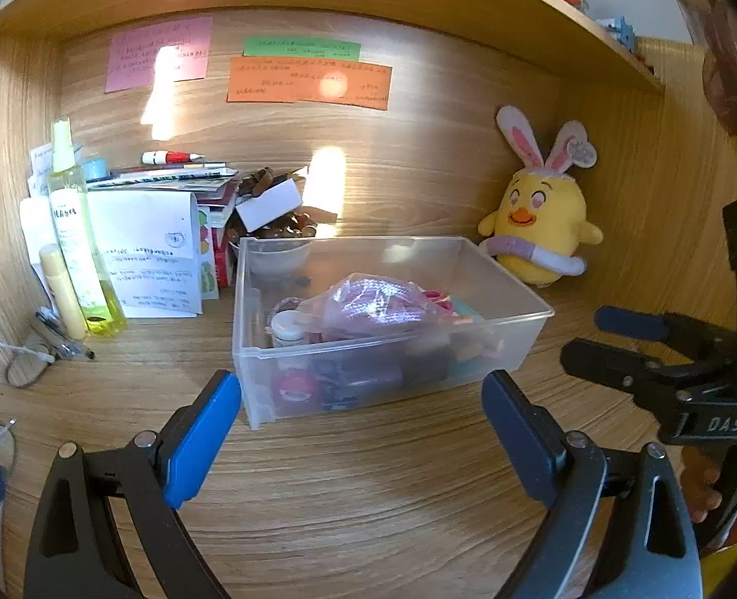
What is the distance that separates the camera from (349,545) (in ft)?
0.466

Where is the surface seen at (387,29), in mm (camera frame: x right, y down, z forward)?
(27, -347, 295)

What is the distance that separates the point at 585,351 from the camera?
0.121m

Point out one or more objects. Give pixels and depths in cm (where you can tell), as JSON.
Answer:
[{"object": "clear plastic bin", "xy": [511, 347]}, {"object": "pink mesh bag", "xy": [376, 303]}, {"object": "yellow bottle", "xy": [80, 248]}, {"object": "yellow plush chick", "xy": [541, 232], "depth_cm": 37.3}]

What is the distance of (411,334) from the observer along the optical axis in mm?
196

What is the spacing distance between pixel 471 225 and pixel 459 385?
0.327 meters

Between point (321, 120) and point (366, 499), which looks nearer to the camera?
point (366, 499)

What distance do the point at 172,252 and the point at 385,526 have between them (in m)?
0.275

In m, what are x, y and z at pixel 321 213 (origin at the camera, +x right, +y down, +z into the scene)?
(-0.065, -0.119, 0.421)

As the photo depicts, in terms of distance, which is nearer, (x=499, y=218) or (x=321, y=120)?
(x=321, y=120)

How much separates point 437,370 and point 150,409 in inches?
8.98

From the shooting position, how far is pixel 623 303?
1.157ft

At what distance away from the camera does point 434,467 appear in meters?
0.195

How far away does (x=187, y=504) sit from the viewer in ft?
0.464

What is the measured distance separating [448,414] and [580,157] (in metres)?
0.423

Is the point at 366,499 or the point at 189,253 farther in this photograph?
the point at 189,253

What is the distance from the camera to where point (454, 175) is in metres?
0.445

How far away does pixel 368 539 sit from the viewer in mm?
147
